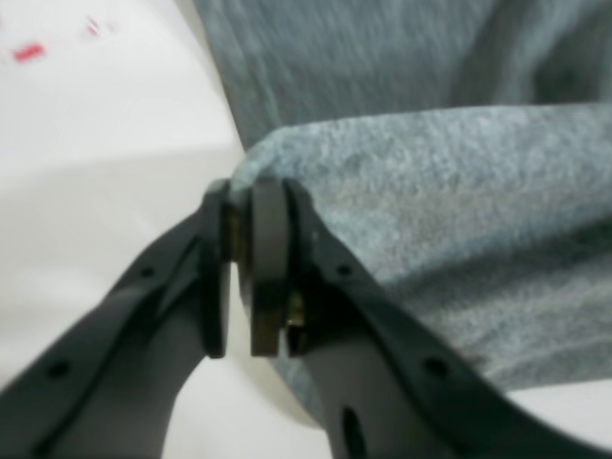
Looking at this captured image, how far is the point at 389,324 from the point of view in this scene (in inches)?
2.86

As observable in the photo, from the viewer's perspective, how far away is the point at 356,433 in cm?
8.1

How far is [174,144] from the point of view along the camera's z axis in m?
0.224

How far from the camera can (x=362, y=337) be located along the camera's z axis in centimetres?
7.4

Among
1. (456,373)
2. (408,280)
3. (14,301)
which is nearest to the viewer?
(456,373)

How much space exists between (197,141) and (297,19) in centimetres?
7.9

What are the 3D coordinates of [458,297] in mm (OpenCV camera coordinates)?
(65, 29, 190)

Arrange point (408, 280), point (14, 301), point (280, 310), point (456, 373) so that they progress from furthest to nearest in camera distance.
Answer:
1. point (14, 301)
2. point (408, 280)
3. point (280, 310)
4. point (456, 373)

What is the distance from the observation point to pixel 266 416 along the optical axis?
0.247m

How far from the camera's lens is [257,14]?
0.668ft

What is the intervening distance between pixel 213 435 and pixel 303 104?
0.678ft

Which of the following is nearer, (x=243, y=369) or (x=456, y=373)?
(x=456, y=373)

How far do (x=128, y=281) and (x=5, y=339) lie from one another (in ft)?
0.860

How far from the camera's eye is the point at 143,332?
7.0 centimetres

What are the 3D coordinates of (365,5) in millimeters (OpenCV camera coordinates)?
(26, -103, 196)

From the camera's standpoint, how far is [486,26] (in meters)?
0.191

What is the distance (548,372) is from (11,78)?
328 millimetres

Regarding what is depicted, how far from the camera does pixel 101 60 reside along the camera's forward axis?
0.724 feet

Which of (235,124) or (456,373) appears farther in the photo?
(235,124)

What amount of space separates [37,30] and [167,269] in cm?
22.5

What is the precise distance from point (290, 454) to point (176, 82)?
0.737 ft

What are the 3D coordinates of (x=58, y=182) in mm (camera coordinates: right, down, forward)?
(-153, -29, 239)
